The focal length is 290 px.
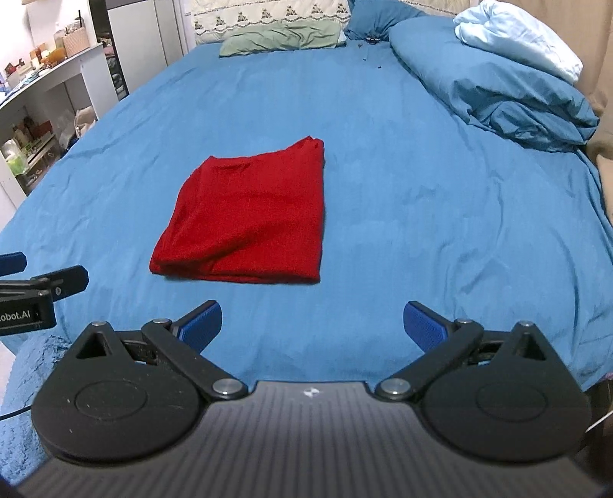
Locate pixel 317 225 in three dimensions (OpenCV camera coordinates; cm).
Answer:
(1.0, -2.1, 37.9)

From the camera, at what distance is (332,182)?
0.466 metres

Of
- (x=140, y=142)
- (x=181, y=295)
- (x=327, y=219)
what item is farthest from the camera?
(x=140, y=142)

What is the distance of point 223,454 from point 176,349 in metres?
0.042

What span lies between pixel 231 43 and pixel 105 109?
718 millimetres

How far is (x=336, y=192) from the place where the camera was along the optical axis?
0.448 metres

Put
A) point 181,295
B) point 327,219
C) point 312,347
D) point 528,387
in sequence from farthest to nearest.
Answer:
point 327,219 > point 181,295 > point 312,347 > point 528,387

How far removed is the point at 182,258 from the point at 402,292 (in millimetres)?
274

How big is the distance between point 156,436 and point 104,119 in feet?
3.738

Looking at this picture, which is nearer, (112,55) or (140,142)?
(140,142)

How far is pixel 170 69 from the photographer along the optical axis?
3.765 ft

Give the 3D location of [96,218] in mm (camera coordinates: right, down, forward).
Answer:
(-418, -45, 445)

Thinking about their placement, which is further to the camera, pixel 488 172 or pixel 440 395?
pixel 488 172

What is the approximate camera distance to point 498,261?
34.0cm

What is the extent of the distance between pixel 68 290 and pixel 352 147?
1.721ft

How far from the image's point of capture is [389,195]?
0.440m

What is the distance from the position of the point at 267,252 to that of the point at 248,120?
44.0 cm

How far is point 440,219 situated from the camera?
0.399m

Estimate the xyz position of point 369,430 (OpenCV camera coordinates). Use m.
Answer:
(0.012, 0.037, 0.046)

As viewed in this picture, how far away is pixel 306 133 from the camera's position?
1.916 ft

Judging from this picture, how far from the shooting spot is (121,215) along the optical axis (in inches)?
17.53

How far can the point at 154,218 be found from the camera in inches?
16.95

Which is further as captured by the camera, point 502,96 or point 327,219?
point 502,96
